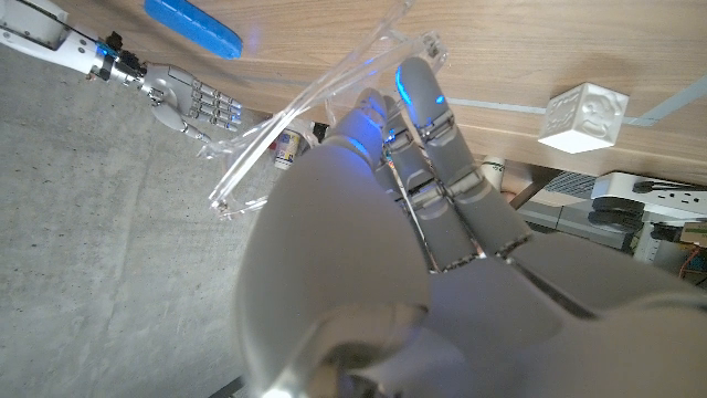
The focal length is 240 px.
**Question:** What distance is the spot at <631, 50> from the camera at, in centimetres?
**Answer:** 23

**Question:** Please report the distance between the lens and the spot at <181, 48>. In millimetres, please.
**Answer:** 572

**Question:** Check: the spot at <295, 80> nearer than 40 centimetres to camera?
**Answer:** no

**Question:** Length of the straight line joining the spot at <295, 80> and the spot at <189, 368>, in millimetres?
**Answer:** 1533

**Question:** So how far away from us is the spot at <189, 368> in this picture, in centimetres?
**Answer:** 134

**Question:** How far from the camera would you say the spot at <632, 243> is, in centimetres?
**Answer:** 164

